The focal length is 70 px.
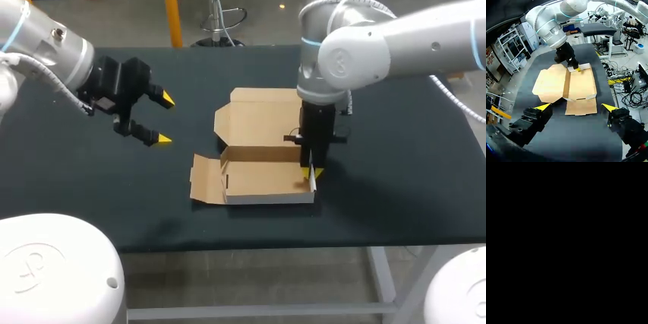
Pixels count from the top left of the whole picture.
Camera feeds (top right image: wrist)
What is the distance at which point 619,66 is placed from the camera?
124.7 centimetres

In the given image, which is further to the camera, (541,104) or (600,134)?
(541,104)

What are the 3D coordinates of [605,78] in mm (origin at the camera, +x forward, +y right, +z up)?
(349, 205, 11)

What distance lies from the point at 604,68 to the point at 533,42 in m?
3.932

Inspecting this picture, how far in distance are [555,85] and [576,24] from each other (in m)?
4.495

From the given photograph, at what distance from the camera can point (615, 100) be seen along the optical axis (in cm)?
83.8

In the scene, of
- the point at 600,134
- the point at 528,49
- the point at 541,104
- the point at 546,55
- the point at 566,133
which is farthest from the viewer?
the point at 528,49

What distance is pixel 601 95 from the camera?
0.995 ft

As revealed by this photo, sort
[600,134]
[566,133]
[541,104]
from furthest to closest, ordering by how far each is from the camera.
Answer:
[541,104], [566,133], [600,134]

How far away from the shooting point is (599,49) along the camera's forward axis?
5.634 ft

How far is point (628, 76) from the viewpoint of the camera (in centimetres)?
96.1

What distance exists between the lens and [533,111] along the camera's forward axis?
73mm

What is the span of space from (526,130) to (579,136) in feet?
0.872

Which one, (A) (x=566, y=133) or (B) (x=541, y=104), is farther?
(B) (x=541, y=104)

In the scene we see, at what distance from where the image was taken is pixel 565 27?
3338mm

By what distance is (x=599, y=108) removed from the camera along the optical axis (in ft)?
0.883

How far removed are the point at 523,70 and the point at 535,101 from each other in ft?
8.654

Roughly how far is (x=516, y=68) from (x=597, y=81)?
3155 mm

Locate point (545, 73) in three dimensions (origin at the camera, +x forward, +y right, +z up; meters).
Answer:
(0.421, -0.130, 0.047)

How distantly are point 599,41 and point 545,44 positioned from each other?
2.843 m

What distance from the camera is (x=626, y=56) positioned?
1.338 meters

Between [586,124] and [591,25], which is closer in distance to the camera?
[586,124]

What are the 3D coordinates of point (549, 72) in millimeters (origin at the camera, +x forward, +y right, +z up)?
(420, -106, 51)
